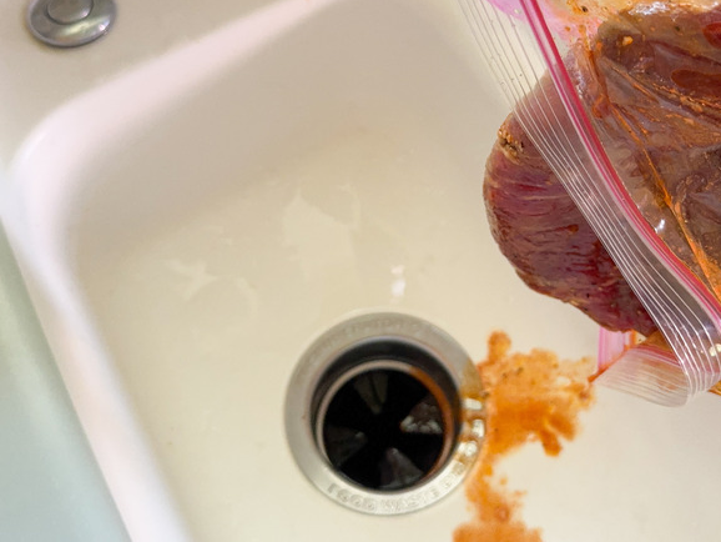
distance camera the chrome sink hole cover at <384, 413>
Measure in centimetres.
58.1 cm

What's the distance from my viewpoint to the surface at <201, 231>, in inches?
22.0 in

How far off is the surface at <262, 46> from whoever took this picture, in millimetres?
503 mm

